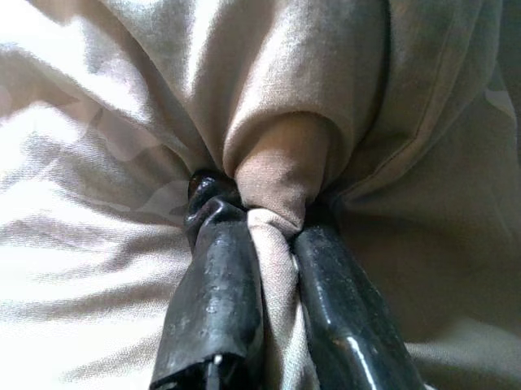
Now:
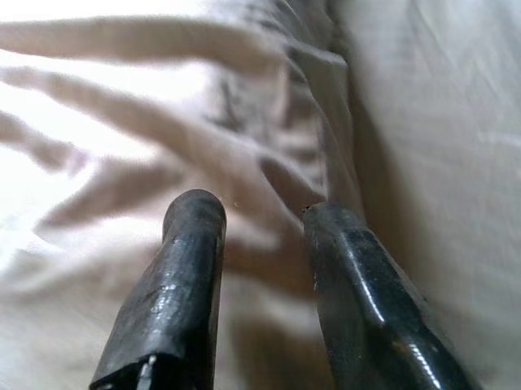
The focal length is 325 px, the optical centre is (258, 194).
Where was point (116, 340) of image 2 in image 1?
on the gripper
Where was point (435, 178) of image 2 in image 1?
out of view
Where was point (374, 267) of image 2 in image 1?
on the gripper
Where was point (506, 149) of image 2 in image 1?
out of view
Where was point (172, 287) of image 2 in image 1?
on the gripper
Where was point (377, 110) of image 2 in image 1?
out of view
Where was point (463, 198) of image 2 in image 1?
out of view
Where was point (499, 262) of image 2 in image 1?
out of view
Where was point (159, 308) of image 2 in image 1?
on the gripper
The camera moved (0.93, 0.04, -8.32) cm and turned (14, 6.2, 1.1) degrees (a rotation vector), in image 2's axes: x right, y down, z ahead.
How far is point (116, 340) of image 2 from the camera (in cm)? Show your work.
Match in image 1: it moves with the camera, so can't triangulate
Estimated depth ≈ 5.7 cm
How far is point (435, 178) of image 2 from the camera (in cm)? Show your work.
Match in image 1: out of view, so can't triangulate
Estimated depth ≈ 23.1 cm
